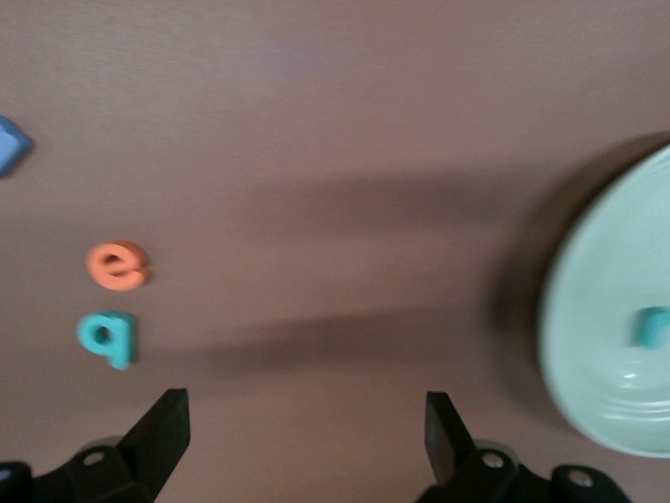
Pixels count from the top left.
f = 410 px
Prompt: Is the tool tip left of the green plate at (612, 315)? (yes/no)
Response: Yes

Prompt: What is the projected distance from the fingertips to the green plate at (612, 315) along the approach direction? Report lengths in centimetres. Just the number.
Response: 7.3

